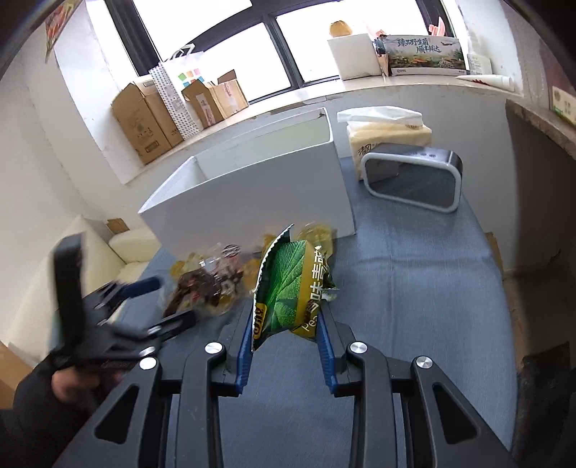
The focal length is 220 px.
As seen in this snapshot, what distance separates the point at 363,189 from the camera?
12.39 inches

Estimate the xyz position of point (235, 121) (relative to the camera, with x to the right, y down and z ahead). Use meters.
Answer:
(-0.136, -0.358, 0.538)

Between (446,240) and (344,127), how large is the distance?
1.157 ft

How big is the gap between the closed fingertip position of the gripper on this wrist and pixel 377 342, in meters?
0.094

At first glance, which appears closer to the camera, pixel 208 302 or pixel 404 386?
pixel 404 386

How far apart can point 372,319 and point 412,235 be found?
0.112 meters

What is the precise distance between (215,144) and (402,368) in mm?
638

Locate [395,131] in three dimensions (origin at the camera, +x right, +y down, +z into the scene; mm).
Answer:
(163, -172, 261)

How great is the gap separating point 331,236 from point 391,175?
134mm

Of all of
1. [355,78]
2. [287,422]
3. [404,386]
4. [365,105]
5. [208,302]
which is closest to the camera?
[404,386]

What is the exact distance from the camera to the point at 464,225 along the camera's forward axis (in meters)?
0.198

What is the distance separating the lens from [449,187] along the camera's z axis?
0.649 feet

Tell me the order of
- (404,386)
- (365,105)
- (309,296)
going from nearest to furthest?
(404,386) < (309,296) < (365,105)

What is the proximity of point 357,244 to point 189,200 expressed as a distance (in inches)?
8.11

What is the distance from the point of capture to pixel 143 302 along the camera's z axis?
31.6cm

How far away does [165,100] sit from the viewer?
2.262 feet

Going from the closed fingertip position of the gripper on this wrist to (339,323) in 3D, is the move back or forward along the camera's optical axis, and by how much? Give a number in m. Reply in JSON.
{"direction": "back", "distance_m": 0.035}

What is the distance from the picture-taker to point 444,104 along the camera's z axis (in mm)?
309

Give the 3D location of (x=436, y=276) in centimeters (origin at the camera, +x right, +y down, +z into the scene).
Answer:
(14.9, 2.7, 17.7)

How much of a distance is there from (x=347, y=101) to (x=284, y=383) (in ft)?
1.677

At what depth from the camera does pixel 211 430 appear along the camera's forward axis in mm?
41

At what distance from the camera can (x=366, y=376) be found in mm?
61

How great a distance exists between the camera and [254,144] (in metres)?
0.383

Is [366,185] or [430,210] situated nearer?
[430,210]

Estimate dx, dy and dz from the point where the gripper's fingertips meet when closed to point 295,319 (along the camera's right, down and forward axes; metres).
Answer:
(0.004, -0.004, -0.032)

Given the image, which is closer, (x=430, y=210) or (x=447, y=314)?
(x=447, y=314)

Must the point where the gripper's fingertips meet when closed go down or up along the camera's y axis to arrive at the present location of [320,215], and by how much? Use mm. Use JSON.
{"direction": "up", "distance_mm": 73}
